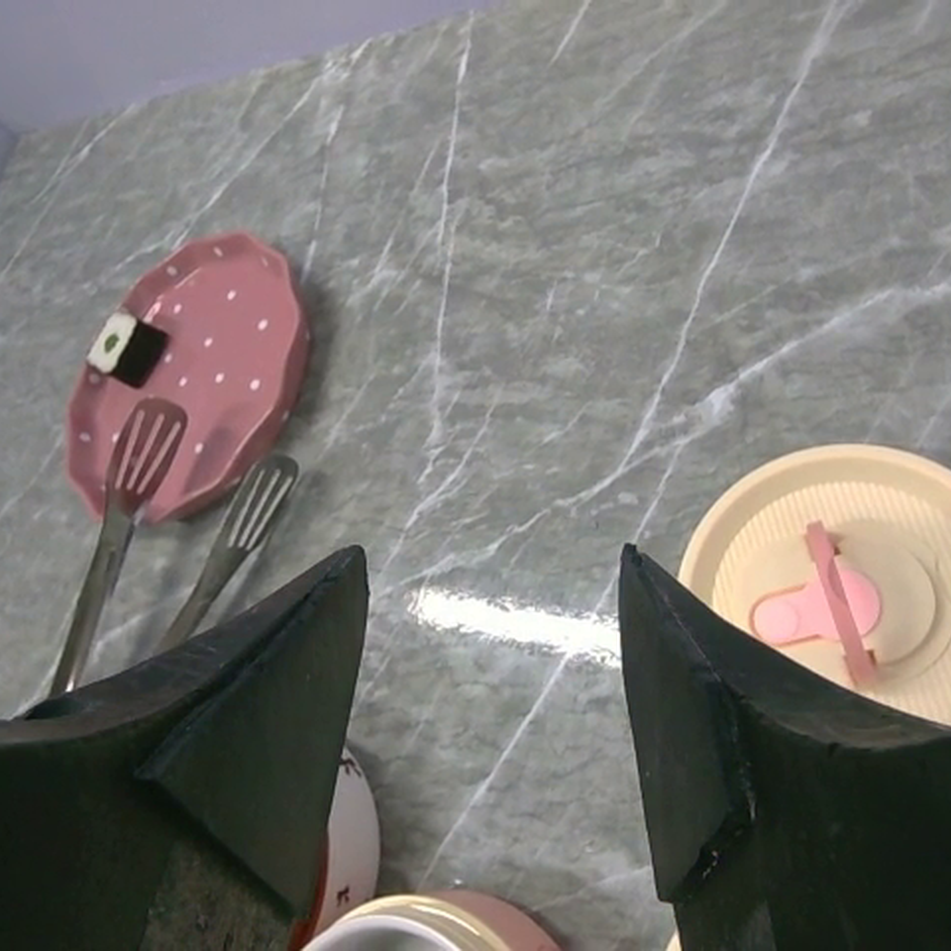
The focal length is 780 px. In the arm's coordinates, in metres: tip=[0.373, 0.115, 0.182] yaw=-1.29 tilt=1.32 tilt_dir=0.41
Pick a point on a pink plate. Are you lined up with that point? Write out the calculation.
Pink plate: pixel (220, 296)
Going straight down, the gripper lands at: (722, 687)
Gap right in the picture ≈ -0.288 m
Gap up in the picture ≈ 0.260 m
Picture right, in the arm's axes = (cos(yaw), sin(yaw)) = (cos(-1.29), sin(-1.29)) = (0.277, -0.961)
Picture up, in the arm's axes = (-sin(yaw), cos(yaw)) = (0.961, 0.277)
Move = gap right × picture right + gap up × picture up = -0.288 × (0.277, -0.961) + 0.260 × (0.961, 0.277) = (0.170, 0.349) m
Target = tip + move = (0.373, 0.115) + (0.170, 0.349) = (0.543, 0.464) m
Distance to move = √(0.170² + 0.349²) = 0.388 m
Lined up (within 0.02 m)? 0.388 ≥ 0.02, so no
